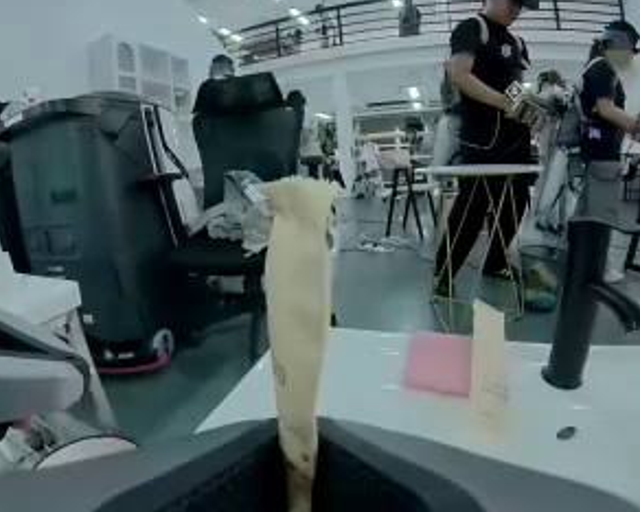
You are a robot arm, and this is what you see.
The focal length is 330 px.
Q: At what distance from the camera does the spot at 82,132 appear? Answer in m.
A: 0.930 m from the camera.
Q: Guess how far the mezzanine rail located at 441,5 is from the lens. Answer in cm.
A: Roughly 467.9 cm.
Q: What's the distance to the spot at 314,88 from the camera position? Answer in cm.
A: Roughly 511.8 cm from the viewpoint.
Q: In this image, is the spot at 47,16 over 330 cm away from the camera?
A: Nope.
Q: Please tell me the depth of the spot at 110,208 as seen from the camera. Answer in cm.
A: That's 102.1 cm.
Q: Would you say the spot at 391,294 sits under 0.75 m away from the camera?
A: Nope.
